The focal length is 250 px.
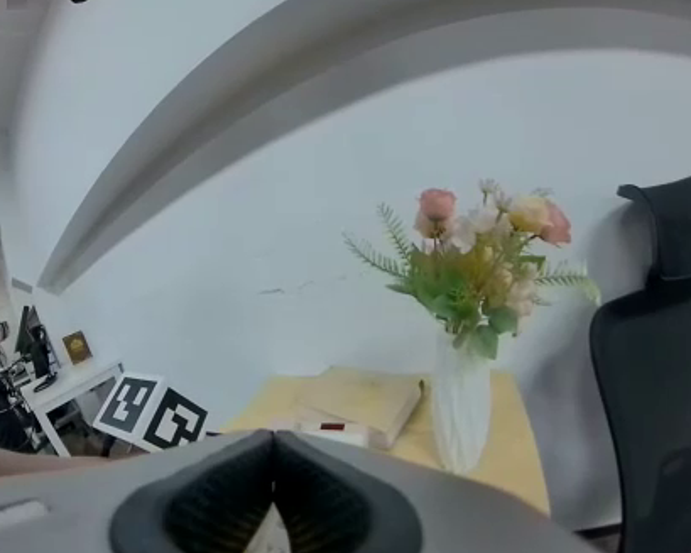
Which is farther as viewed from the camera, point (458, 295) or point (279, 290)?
point (279, 290)

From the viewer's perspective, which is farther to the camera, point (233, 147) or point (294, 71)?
point (233, 147)

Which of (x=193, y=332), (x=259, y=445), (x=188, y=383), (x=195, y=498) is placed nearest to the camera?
(x=195, y=498)

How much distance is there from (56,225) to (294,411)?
1.348 m

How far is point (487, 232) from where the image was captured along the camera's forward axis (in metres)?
0.215

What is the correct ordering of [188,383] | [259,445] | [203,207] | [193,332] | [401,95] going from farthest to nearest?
[188,383] → [193,332] → [203,207] → [401,95] → [259,445]

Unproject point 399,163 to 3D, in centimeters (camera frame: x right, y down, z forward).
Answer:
(10.9, -21.7, 49.1)

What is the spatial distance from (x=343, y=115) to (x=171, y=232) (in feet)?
2.015

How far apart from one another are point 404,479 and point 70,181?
4.113ft

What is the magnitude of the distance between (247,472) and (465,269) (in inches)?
8.75

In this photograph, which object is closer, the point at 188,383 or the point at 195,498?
the point at 195,498

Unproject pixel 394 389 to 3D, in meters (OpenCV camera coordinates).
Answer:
(0.099, 0.209, 0.462)

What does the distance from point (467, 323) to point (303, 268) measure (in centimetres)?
42.1

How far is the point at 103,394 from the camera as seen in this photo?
122.6 cm

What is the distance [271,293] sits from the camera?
0.636m

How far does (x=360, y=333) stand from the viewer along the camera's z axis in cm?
59.1

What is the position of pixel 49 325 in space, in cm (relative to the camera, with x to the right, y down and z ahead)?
(-270.5, 39.5, 133.9)

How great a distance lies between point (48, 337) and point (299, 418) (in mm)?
2527

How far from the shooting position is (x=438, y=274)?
246 millimetres

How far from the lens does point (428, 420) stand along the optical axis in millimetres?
421

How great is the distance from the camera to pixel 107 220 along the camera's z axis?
2.592 ft

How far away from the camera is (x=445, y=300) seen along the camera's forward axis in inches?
9.68

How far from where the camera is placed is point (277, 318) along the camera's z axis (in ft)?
2.125
